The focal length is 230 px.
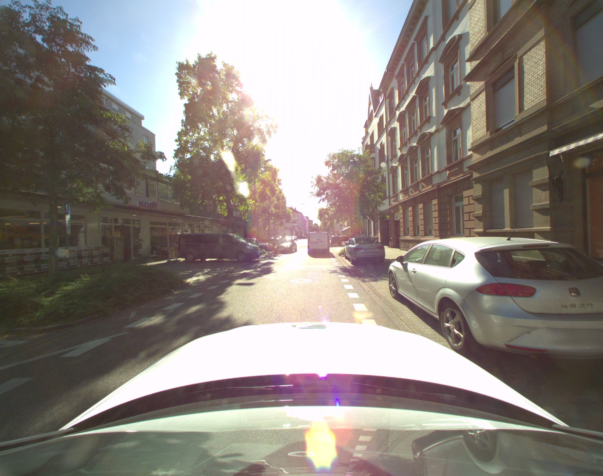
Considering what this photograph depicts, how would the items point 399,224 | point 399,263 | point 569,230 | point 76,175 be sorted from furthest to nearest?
point 399,224 → point 76,175 → point 569,230 → point 399,263

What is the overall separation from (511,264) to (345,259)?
1192cm

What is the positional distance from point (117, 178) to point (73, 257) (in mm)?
8845

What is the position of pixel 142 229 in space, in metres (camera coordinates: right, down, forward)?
(-13.01, -0.52, 17.96)

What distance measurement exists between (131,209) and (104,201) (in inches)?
313

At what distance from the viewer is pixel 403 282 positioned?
16.0 ft

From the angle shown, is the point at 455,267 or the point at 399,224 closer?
the point at 455,267

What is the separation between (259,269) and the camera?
10.9 metres

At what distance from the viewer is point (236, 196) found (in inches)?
909

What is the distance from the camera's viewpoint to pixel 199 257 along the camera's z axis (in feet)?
48.8

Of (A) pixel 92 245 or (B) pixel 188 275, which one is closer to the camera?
(B) pixel 188 275

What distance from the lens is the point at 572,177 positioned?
21.3ft

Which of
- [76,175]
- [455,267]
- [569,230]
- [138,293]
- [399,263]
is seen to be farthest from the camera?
[76,175]

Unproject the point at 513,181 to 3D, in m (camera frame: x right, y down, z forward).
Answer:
(7.79, -2.06, 8.47)

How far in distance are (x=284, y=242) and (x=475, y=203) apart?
1598cm

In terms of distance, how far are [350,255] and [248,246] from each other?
660 centimetres

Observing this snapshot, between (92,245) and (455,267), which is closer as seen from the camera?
(455,267)

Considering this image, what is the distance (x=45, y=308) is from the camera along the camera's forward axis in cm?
467

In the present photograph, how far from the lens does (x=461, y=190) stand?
11.4m

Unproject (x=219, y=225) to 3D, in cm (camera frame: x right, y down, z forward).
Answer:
(-1211, -157, 3187)

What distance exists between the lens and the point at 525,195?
8.09 metres

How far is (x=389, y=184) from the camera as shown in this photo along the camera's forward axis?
2262cm

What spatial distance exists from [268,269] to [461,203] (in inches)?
414
